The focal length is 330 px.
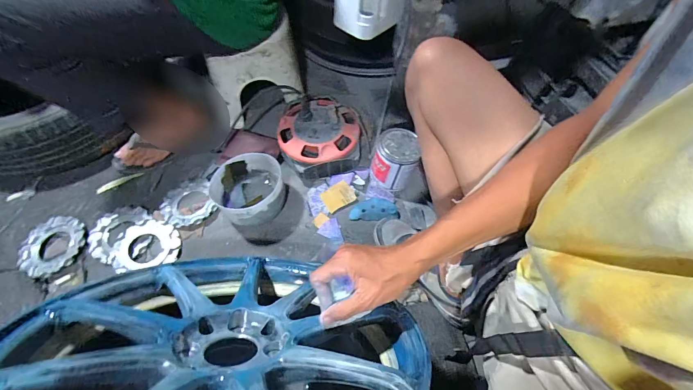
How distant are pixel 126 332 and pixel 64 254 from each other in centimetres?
49.8

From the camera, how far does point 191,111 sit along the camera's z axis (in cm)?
83.4

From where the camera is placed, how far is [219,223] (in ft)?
2.554

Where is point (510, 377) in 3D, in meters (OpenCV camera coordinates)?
(0.188, 0.210, 0.379)

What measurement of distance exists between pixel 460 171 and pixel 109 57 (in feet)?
2.192

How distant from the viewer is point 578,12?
94.8cm

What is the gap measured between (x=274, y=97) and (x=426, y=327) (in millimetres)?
698

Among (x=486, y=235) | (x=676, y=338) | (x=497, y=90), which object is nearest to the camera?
(x=676, y=338)

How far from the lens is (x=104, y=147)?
0.826m

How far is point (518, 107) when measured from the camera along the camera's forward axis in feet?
1.513

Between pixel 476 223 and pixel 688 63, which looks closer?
pixel 688 63

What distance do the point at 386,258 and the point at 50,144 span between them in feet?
2.707

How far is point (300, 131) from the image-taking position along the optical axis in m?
0.791

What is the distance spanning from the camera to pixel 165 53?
67.7cm

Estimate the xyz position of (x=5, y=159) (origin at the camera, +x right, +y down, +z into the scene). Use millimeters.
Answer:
(-751, -79, 726)

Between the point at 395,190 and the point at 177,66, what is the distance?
1.837ft

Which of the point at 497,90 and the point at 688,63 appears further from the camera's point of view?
the point at 497,90

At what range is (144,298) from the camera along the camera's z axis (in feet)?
1.555

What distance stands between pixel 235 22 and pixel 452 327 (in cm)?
75.5

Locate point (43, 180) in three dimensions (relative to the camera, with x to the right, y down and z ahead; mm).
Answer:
(-755, -36, 821)

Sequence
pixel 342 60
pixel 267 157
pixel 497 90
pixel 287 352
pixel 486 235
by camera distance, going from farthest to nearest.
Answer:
pixel 342 60, pixel 267 157, pixel 497 90, pixel 486 235, pixel 287 352

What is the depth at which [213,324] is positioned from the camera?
417 millimetres

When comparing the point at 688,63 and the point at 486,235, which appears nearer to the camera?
the point at 688,63
